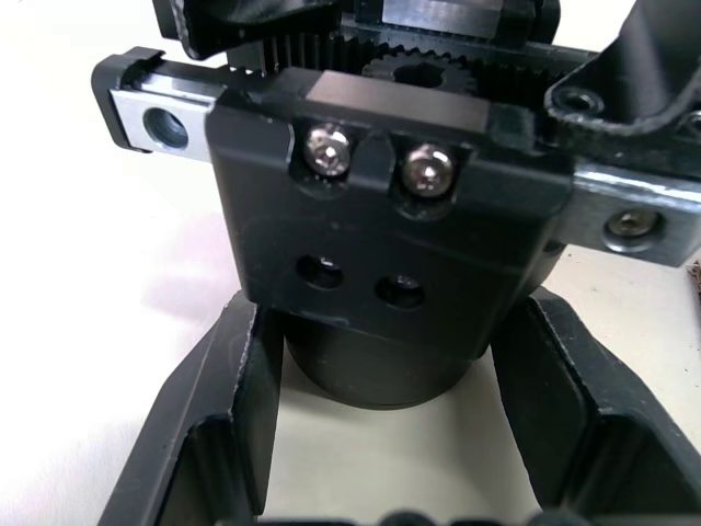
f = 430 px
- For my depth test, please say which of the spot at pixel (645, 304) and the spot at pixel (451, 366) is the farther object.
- the spot at pixel (645, 304)
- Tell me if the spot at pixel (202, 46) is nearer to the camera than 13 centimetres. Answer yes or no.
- yes
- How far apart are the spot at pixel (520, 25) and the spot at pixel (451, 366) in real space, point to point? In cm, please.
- approximately 5.6 centimetres
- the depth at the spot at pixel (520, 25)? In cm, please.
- approximately 6.3 centimetres
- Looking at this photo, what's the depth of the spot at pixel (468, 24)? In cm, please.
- approximately 6.3 centimetres
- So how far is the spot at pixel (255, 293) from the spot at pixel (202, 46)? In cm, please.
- approximately 3.9 centimetres
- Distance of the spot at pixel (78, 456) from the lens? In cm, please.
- approximately 8.3 centimetres
